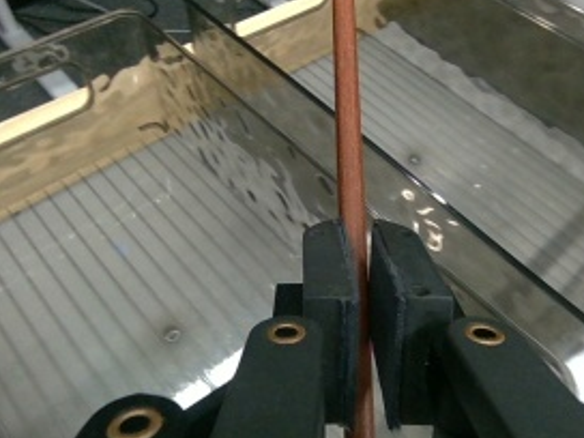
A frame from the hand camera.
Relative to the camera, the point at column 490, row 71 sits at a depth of 306 mm.
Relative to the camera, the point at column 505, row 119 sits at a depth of 313 mm.
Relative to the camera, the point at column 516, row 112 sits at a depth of 308 mm.
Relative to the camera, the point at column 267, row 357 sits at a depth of 66 mm.
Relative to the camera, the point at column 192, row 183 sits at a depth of 272 mm.
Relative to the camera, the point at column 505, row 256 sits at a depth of 166 mm.
